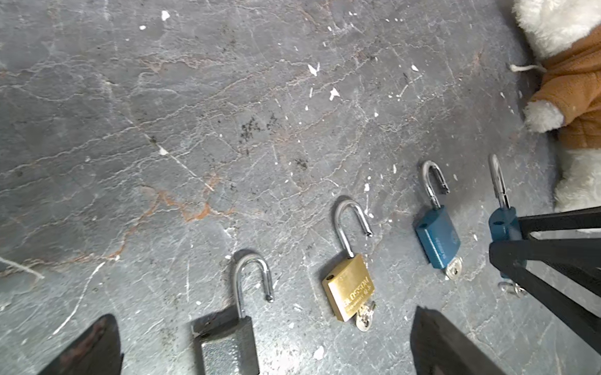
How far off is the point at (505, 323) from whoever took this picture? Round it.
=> about 37 centimetres
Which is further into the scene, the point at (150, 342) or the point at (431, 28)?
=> the point at (431, 28)
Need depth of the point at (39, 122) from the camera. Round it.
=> about 15 centimetres
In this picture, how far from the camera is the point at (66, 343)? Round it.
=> about 16 centimetres
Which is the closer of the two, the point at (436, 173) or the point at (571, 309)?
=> the point at (571, 309)
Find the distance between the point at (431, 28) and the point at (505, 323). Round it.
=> about 28 centimetres
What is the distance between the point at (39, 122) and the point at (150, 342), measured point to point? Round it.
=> about 11 centimetres
